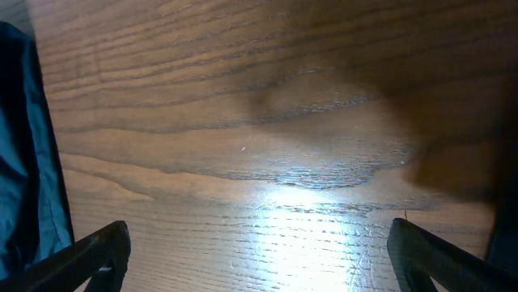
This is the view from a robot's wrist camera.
Moving straight along its axis, the tool tip reaches the level of the navy cloth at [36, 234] after 0.12 meters.
The left/right displacement of the navy cloth relative to the tool tip is 0.22 meters left.
